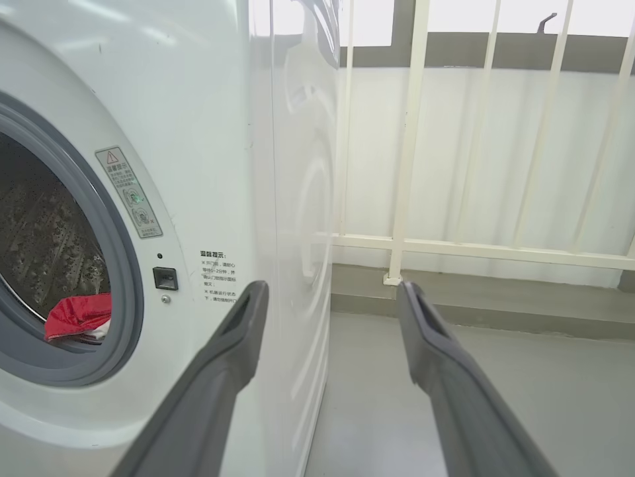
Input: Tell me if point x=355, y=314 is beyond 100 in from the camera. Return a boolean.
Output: false
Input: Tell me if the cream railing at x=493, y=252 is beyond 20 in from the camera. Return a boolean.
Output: true
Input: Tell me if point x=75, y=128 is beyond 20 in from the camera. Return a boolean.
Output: false
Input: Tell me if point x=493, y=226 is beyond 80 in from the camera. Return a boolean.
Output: false
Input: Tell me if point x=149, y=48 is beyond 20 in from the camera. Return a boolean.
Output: false
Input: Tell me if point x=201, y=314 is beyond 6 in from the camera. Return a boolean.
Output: true
